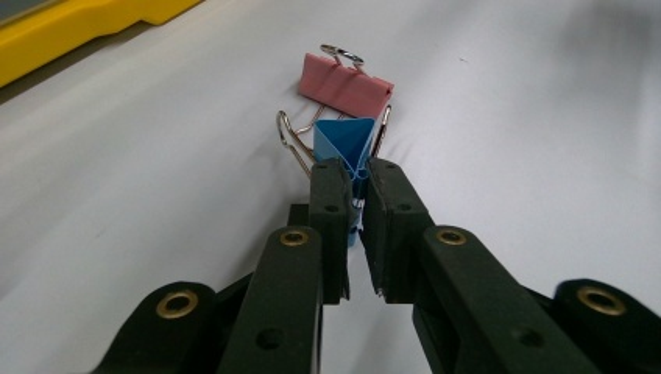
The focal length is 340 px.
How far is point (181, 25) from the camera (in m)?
0.191
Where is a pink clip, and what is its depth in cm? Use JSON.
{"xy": [335, 84], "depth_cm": 16.0}
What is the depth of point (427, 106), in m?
0.178
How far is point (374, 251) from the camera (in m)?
0.089
